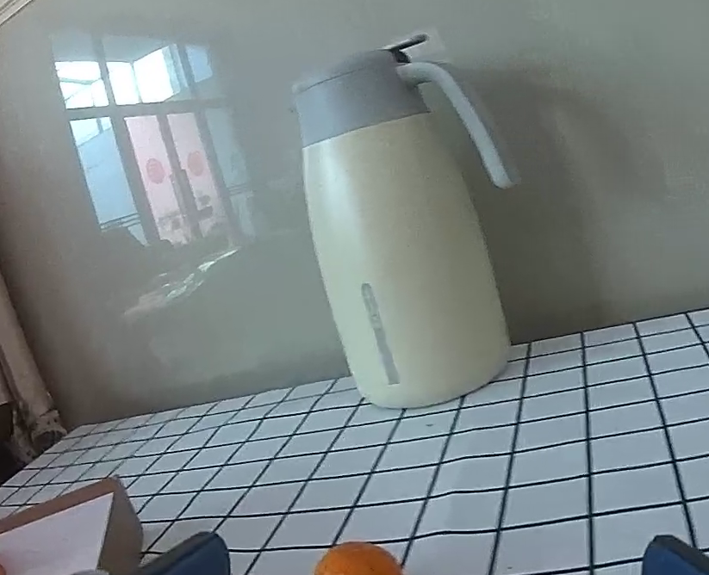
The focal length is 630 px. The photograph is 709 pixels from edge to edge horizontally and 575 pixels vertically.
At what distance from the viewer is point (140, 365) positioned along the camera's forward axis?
742 mm

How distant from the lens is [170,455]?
21.83 inches

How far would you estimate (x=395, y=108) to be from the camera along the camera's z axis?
46.0 centimetres

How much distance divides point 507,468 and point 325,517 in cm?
11.4

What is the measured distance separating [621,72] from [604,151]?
75mm

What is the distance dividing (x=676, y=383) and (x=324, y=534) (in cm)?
25.2

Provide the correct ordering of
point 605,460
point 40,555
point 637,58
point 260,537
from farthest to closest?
point 637,58 > point 40,555 > point 260,537 > point 605,460

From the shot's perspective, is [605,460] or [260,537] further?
[260,537]

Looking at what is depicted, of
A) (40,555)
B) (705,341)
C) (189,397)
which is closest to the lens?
(40,555)

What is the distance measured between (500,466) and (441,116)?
0.978 feet

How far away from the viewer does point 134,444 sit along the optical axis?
2.025 ft

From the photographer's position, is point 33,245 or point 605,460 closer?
point 605,460

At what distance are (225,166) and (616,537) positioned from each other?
20.55 inches

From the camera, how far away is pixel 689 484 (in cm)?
27.7

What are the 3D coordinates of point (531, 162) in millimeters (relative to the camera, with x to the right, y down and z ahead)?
(154, -115, 549)

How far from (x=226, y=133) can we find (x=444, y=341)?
1.074 feet

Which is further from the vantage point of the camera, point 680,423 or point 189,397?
point 189,397

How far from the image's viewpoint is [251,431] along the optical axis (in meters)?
0.551

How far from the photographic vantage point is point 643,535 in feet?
0.830

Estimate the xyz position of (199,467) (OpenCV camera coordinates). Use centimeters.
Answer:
(-13.2, 14.6, 50.8)

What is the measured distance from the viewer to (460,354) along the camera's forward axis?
0.477 metres

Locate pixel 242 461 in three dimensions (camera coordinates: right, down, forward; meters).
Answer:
(-0.092, 0.137, 0.494)

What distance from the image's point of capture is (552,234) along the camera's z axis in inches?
21.89
